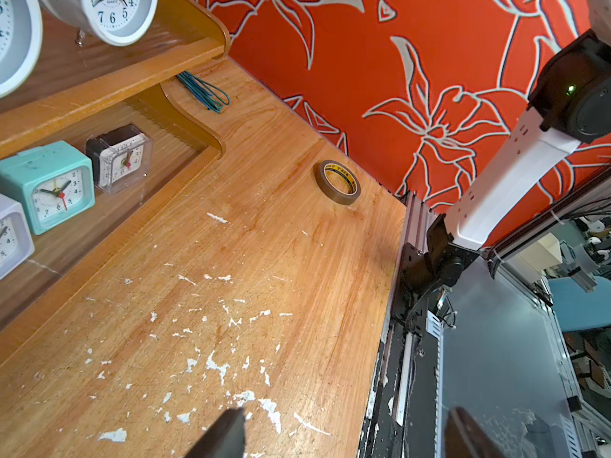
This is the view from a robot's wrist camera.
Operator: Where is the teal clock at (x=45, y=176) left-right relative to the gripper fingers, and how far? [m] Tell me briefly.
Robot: Taken left-right from the claw, the teal clock at (x=45, y=176) is located 0.247m left.
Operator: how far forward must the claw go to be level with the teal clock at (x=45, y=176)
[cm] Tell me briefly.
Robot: The approach depth from the fingertips to the teal clock at (x=45, y=176) is about 19.5cm.
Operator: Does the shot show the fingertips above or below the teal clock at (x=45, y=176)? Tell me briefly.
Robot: In the shot, the fingertips are below the teal clock at (x=45, y=176).
